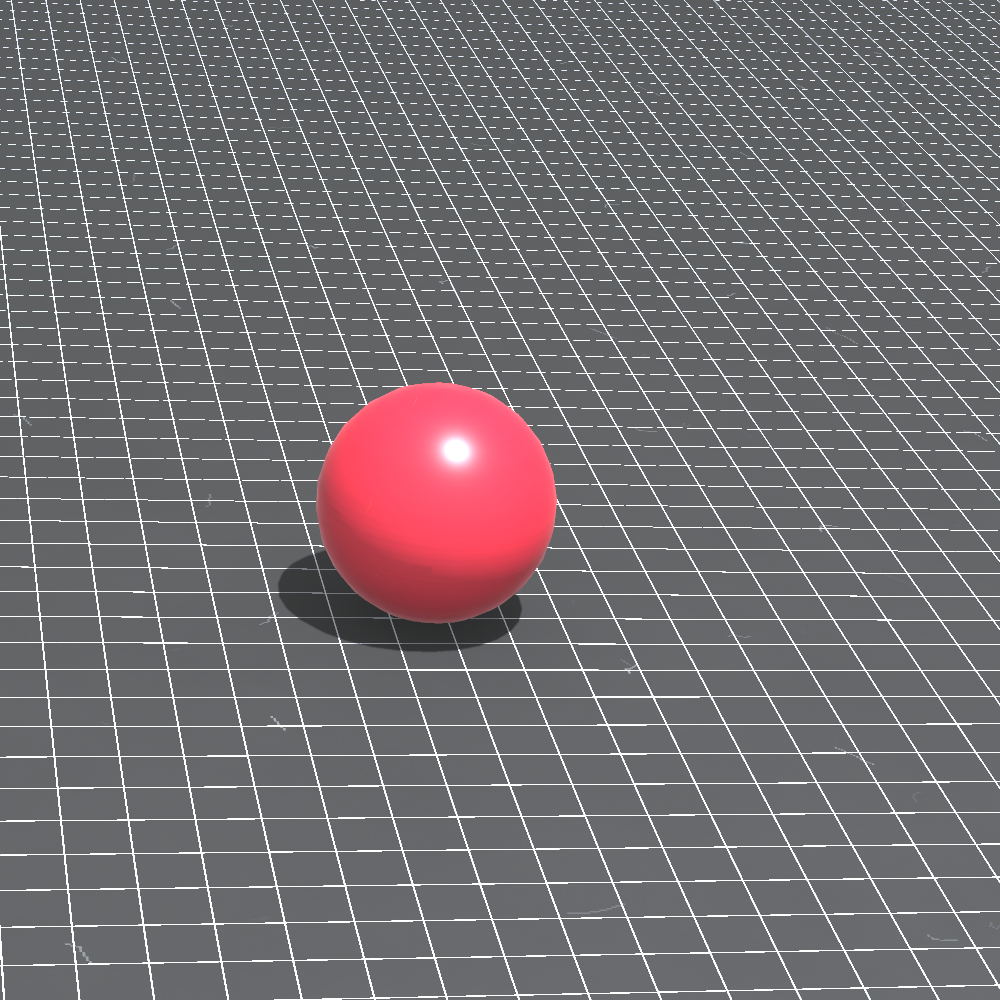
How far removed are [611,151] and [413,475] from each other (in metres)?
0.429

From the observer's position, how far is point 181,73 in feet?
3.769

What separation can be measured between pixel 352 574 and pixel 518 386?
0.586 feet

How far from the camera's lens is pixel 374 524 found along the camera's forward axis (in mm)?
701

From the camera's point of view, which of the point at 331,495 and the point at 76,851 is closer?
the point at 76,851

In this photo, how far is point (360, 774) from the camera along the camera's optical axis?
0.658 meters

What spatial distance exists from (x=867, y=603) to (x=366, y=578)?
0.133 metres

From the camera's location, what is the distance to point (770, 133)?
3.760ft

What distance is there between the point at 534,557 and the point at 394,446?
43 millimetres

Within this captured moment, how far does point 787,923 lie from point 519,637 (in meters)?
0.133

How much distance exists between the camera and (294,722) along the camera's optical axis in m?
0.678

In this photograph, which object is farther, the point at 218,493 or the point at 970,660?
the point at 218,493

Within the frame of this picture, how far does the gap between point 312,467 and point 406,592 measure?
0.368 ft

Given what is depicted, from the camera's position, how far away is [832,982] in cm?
59.8

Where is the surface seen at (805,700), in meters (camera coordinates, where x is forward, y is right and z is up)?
(0.711, 0.070, -0.046)

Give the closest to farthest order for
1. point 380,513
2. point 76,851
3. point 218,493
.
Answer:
point 76,851, point 380,513, point 218,493

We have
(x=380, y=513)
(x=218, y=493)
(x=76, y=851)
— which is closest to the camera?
(x=76, y=851)

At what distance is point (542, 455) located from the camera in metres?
0.718

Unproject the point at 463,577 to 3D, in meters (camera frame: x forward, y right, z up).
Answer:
(0.704, -0.008, -0.018)

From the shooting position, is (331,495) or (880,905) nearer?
(880,905)

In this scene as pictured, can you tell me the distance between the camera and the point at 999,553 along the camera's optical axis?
0.800m

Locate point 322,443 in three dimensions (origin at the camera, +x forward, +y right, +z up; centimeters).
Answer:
(82.8, -4.8, 1.5)

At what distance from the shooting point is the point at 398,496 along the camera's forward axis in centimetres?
69.8
